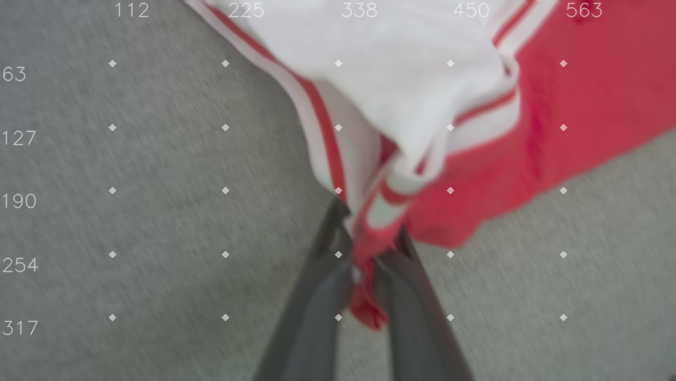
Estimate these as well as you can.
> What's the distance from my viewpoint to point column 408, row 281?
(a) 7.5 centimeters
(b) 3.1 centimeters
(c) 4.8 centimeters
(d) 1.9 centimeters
(a)
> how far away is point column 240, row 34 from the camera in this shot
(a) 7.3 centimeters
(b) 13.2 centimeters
(b)
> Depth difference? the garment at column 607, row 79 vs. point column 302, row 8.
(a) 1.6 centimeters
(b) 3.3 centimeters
(b)
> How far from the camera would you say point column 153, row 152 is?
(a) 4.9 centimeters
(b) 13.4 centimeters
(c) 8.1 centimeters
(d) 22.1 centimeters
(b)
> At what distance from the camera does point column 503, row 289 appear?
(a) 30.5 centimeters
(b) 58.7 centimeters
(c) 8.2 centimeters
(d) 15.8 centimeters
(d)
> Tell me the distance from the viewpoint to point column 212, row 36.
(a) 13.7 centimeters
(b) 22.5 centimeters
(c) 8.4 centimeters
(a)
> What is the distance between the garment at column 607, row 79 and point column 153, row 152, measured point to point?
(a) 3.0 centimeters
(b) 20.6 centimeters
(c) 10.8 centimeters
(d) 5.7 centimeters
(b)
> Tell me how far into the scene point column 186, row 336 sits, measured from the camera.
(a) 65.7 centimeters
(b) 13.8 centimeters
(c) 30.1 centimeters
(b)
